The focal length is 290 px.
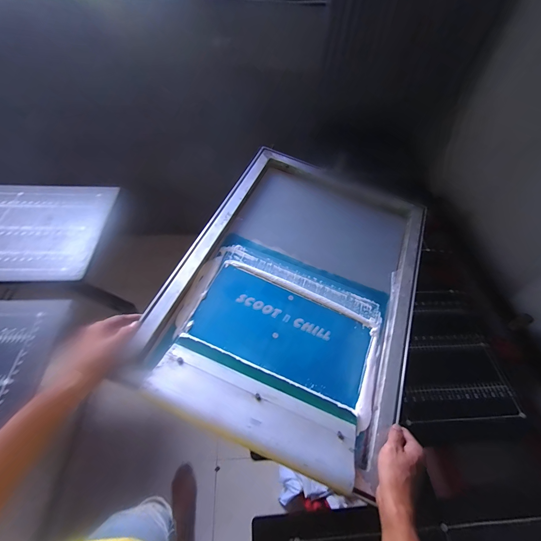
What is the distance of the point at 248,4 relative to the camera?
943 millimetres

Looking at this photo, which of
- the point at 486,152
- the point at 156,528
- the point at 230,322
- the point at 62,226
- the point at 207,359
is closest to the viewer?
the point at 207,359

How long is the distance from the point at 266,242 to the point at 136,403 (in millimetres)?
906

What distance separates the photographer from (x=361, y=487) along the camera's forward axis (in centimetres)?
44.0

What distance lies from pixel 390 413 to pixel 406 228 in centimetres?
44.0

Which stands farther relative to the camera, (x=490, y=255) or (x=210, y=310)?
(x=490, y=255)

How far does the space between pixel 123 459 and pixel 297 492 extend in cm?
62.6

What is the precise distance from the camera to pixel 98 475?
3.287 feet

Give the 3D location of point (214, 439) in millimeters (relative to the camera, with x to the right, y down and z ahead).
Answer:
(-224, 682, 1186)

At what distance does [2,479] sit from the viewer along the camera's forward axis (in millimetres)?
347

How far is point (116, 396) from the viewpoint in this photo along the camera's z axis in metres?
1.116

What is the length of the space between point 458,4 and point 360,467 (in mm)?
1190

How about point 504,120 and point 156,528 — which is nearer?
point 156,528

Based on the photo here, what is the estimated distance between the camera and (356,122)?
108.9 centimetres

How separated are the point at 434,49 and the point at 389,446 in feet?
3.645

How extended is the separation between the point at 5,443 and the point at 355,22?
4.076ft

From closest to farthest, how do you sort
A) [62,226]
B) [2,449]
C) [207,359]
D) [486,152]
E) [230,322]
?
[2,449] < [207,359] < [230,322] < [62,226] < [486,152]

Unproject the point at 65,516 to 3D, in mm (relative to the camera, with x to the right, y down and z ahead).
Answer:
(-633, 757, 907)

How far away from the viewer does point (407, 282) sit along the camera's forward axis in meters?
0.629

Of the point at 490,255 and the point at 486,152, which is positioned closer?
the point at 490,255

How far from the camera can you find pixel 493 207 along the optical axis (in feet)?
3.007

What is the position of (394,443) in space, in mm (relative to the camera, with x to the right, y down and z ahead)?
(181, 251, 430)

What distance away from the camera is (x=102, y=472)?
1011 mm
